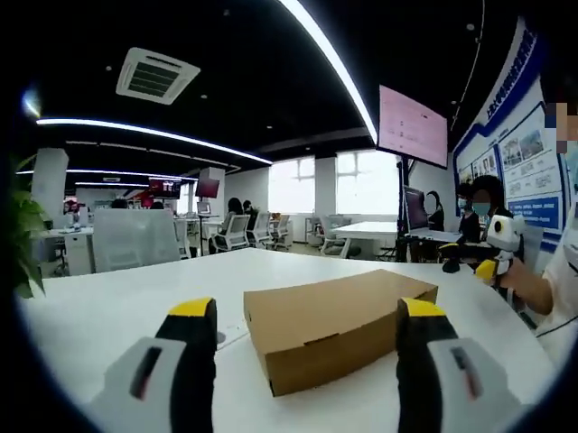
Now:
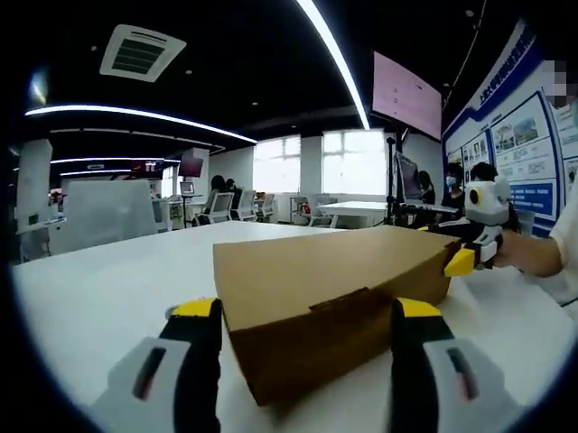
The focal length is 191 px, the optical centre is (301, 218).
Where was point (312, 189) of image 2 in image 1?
[327, 210]
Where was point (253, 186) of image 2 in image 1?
[268, 207]
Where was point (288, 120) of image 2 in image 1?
[302, 142]
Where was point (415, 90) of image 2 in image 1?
[421, 120]
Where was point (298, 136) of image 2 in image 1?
[312, 157]
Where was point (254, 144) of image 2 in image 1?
[269, 165]
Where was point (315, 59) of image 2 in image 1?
[326, 82]
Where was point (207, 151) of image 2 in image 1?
[223, 170]
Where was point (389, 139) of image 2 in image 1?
[399, 163]
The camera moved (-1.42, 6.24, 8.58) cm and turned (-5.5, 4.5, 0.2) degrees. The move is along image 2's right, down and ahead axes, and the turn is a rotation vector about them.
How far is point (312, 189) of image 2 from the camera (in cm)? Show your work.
In image 1: (327, 210)
Lens distortion: small
With the camera's turn undone = (327, 210) rotated by (5.5, -4.5, -0.2) degrees = (312, 192)
Parallax in y = 192 - 189 = 3 px, too small to triangulate
Estimated depth ~ 522.4 cm
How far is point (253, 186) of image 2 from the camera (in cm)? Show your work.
In image 1: (268, 207)
Lens distortion: small
With the camera's turn undone = (268, 207) rotated by (5.5, -4.5, -0.2) degrees = (252, 188)
Parallax in y = 188 - 186 = 2 px, too small to triangulate
Estimated depth ~ 557.1 cm
